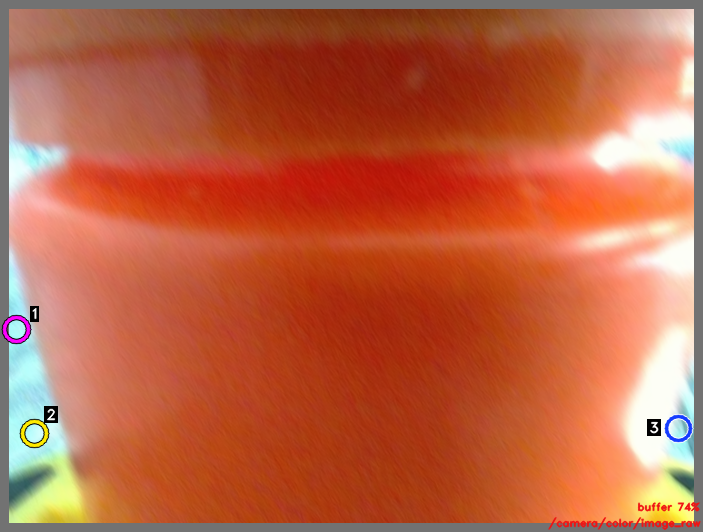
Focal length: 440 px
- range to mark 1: 40.8 centimetres
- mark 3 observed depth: 43.3 centimetres
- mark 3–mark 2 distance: 58.3 centimetres
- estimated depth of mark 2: 33.4 centimetres
